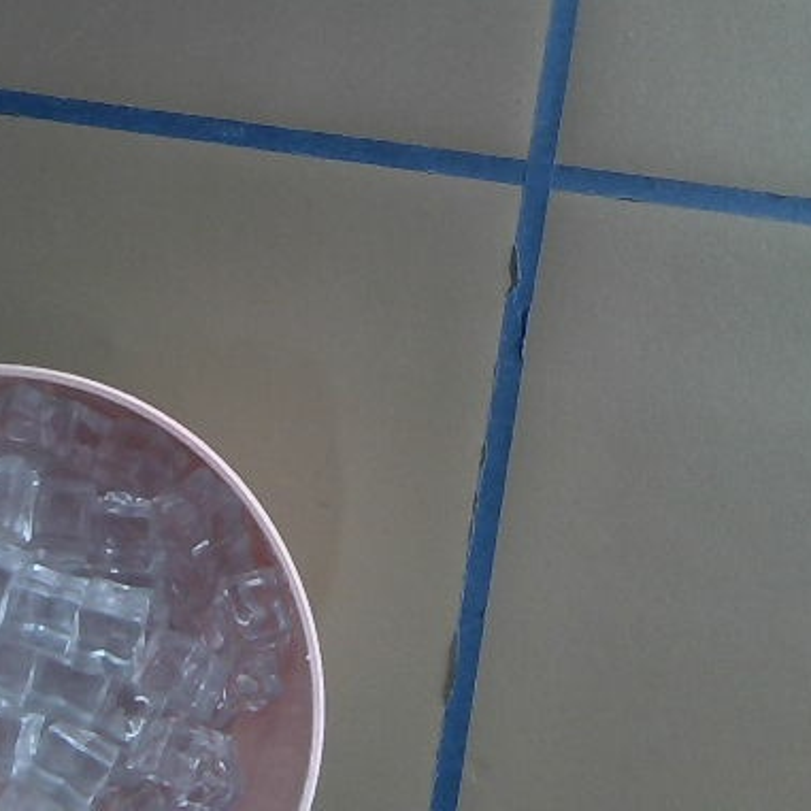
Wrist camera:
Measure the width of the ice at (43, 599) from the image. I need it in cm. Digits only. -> 2.4
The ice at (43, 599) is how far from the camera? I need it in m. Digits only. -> 0.329
